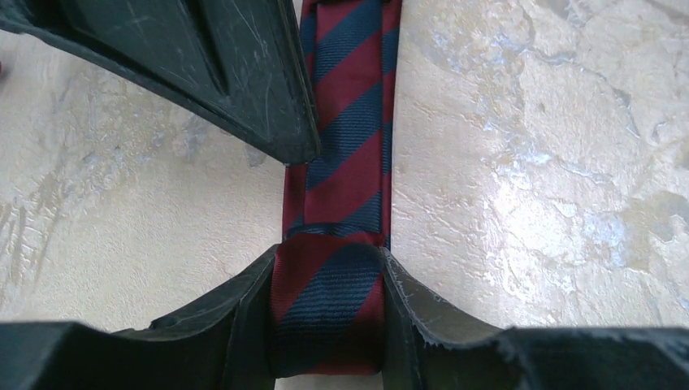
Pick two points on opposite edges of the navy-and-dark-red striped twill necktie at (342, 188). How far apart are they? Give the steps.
Physical size ≈ 5.0 cm
Edges: (285, 185), (390, 191)
Apparent size = √((390 − 285)² + (191 − 185)²) = 105 px
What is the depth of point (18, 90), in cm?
21.5
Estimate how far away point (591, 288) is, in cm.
14.3
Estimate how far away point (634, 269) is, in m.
0.143
